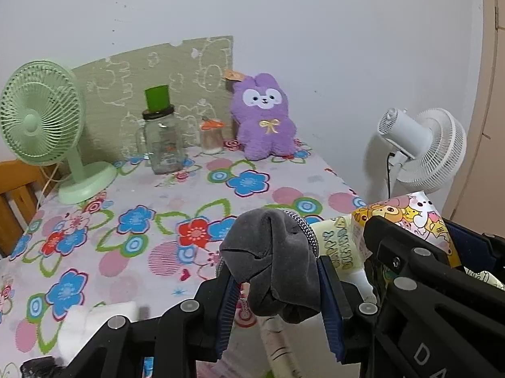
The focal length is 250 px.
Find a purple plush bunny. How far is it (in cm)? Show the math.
Pixel: (259, 104)
Opposite edges: (237, 122), (287, 111)
Span in the image = sqrt((287 - 237)^2 + (122 - 111)^2) = 51 px
Actual span ≈ 11.6 cm
Depth = focal length * actual span / span in the image = 250 * 11.6 / 51 = 56.9 cm
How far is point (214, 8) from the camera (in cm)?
45.5
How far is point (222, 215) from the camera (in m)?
0.386
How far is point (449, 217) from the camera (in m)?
1.084
